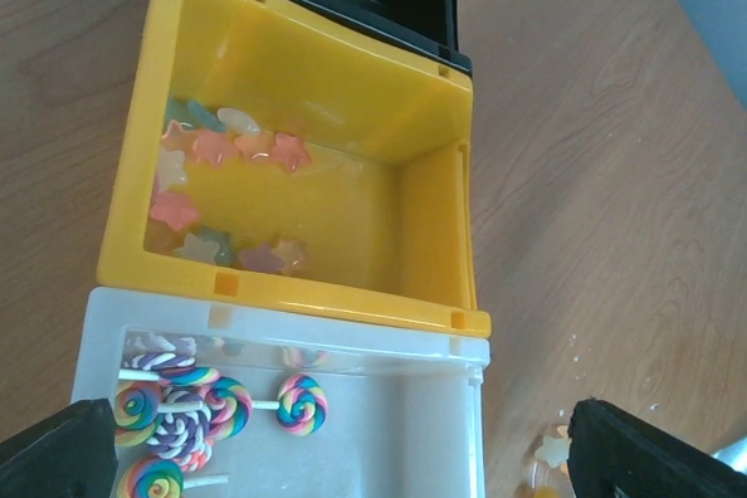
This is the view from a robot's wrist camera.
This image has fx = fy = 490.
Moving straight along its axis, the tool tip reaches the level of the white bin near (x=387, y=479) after 100 mm.
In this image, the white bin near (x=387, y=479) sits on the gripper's right.
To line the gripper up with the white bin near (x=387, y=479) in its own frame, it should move 22 mm right and 129 mm down.
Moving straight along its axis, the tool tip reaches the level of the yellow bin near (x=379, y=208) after 193 mm.
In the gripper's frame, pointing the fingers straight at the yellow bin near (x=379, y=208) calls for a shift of 20 mm right and 22 mm down.
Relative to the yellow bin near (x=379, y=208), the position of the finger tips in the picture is lower.
